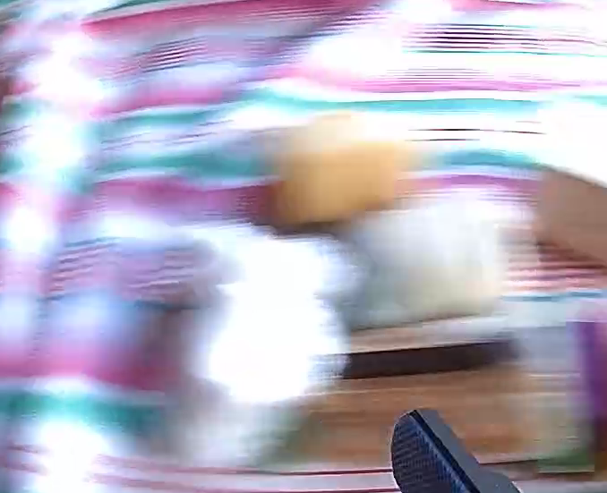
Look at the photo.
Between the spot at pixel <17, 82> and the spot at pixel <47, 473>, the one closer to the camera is the spot at pixel <47, 473>.
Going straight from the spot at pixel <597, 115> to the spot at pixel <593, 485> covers 21.8cm.
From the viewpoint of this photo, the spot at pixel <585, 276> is 24.4cm away.
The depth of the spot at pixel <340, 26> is 33.0cm.
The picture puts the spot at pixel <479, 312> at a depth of 19.0cm.
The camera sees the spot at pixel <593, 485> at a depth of 18.6cm.
